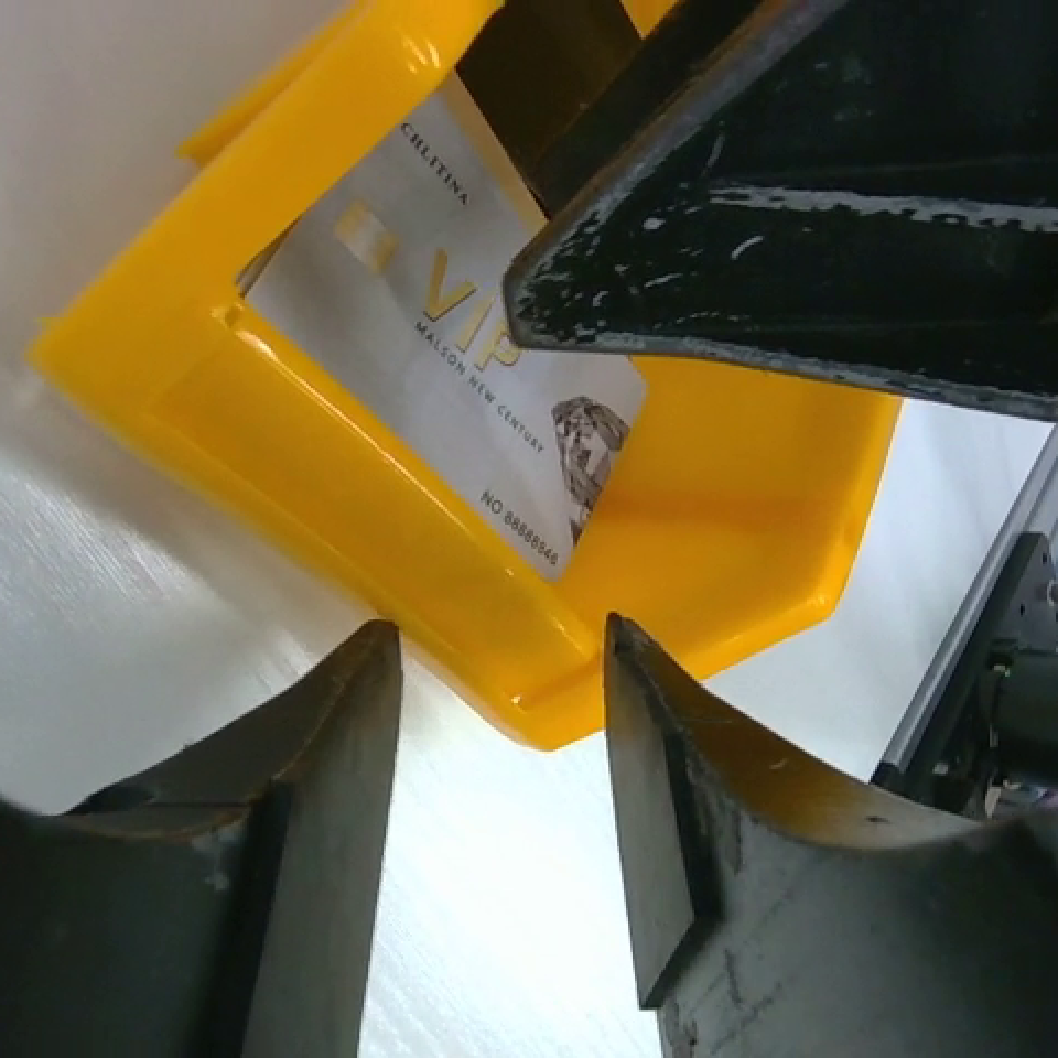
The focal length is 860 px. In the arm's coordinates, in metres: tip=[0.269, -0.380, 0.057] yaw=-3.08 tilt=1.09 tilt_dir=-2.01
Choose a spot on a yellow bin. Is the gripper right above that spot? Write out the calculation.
Yellow bin: pixel (726, 530)
Going straight down, the gripper lands at: (499, 641)
Offset right in the picture ≈ 0.047 m
Offset up in the picture ≈ 0.019 m
Picture right, in the arm's axes = (cos(yaw), sin(yaw)) = (cos(-3.08), sin(-3.08)) = (-0.998, -0.062)
Picture up, in the arm's axes = (-sin(yaw), cos(yaw)) = (0.062, -0.998)
Move = offset right × picture right + offset up × picture up = 0.047 × (-0.998, -0.062) + 0.019 × (0.062, -0.998) = (-0.046, -0.022) m
New position = tip + move = (0.269, -0.380) + (-0.046, -0.022) = (0.223, -0.402) m
Distance to move = √((-0.046)² + (-0.022)²) = 0.051 m
Lined up (within 0.02 m)? 0.051 ≥ 0.02, so no
